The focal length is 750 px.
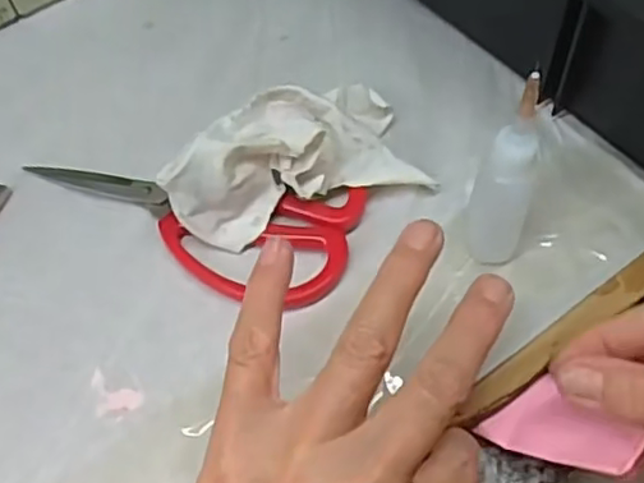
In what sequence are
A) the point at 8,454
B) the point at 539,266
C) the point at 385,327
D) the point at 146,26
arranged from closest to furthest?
the point at 385,327 → the point at 8,454 → the point at 539,266 → the point at 146,26

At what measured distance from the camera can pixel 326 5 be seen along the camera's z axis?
1.433 feet

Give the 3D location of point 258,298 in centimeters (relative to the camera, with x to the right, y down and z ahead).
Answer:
(-2.0, 1.8, 24.2)

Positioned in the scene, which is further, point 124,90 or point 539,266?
point 124,90

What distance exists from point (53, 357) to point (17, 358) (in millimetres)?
15

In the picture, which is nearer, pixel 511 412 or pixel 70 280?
pixel 511 412

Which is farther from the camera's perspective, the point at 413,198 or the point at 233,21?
the point at 233,21

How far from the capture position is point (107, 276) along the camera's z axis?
34.0 cm

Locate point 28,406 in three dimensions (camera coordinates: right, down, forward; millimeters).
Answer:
(-120, 67, 306)

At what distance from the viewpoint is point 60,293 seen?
13.27 inches

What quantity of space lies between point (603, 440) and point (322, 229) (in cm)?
14.2

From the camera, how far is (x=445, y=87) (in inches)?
15.37

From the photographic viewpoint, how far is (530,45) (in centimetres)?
38.9

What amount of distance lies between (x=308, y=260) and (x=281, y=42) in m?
0.149

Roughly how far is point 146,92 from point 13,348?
0.492 feet

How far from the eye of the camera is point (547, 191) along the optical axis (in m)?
0.354

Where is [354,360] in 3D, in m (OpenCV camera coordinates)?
(0.010, 0.036, 0.230)

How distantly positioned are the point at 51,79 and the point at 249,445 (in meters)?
0.268

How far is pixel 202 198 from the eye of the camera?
0.318 meters

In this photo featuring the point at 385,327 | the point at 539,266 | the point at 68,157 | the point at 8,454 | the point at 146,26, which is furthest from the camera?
the point at 146,26

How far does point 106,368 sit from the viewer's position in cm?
31.3

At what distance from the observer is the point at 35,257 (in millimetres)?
349

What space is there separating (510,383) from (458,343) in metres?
0.061
